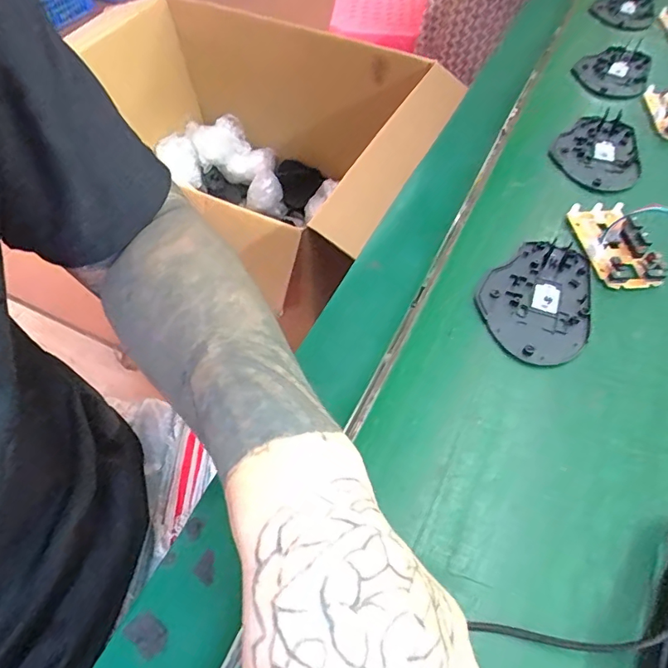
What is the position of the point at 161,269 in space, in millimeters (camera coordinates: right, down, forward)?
(-91, -34, 260)

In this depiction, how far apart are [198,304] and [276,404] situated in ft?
0.252

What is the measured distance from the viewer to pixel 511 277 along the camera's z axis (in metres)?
0.355

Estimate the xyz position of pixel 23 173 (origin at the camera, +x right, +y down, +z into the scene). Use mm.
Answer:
(-145, -75, 231)

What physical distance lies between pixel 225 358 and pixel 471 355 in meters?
0.169

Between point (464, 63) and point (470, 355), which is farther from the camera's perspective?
point (464, 63)

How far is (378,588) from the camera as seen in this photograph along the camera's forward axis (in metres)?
0.158

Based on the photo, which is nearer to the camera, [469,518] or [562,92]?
[469,518]

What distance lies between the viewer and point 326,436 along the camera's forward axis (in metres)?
0.192

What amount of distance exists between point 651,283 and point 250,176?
2.658 ft

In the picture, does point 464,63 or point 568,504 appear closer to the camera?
point 568,504

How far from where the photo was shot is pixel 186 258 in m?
0.266

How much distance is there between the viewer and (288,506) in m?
0.166

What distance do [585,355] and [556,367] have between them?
2.4cm

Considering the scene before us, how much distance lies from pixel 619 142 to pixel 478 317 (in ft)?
0.911

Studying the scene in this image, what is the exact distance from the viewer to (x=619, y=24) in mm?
653

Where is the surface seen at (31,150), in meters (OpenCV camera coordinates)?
(-0.139, -0.084, 0.227)

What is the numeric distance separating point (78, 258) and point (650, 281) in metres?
0.375

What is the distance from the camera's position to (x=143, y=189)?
0.282 m

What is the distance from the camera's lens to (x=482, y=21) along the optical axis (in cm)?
112.6

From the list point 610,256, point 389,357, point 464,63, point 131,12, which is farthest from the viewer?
point 464,63

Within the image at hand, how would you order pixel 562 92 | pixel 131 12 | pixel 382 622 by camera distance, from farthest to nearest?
pixel 131 12 → pixel 562 92 → pixel 382 622

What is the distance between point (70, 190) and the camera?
0.804 feet
